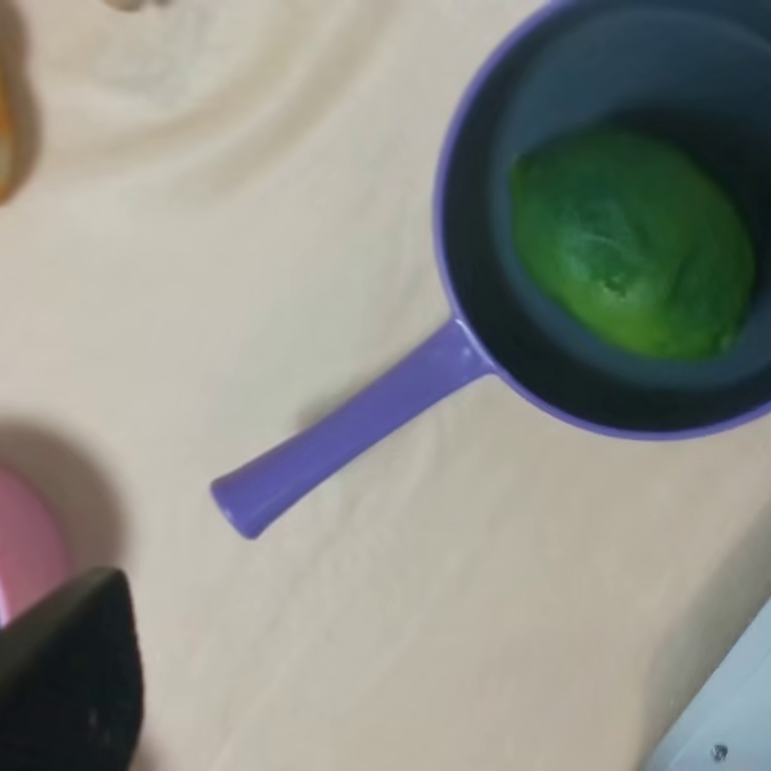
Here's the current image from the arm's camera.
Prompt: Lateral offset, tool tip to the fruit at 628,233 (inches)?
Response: 1.8 inches to the right

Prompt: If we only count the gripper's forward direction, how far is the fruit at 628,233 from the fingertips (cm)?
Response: Around 16.9 centimetres

